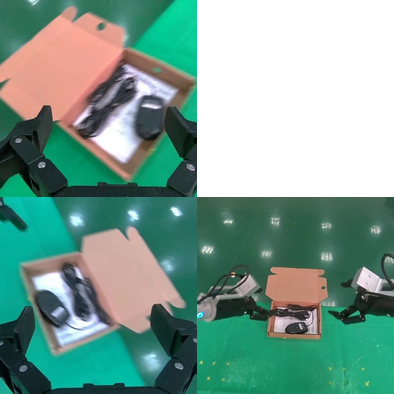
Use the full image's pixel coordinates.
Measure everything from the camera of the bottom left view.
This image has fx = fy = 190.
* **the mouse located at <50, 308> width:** 6.0 centimetres
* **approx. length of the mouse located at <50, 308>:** 10.8 centimetres
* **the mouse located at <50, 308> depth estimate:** 47.1 centimetres
